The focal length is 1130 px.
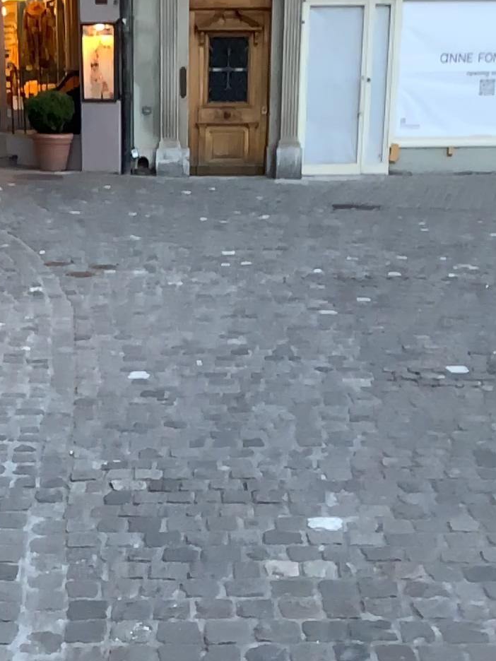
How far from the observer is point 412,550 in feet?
10.1

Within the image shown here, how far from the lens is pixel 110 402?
4.38 meters

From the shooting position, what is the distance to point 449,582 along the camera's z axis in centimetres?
288

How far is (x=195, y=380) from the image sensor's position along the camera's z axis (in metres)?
4.68

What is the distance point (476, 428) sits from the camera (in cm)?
414

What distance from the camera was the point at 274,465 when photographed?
12.2 ft

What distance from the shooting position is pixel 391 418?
4246 mm

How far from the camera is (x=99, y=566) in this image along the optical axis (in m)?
2.96

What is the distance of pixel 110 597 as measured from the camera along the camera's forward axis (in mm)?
2784
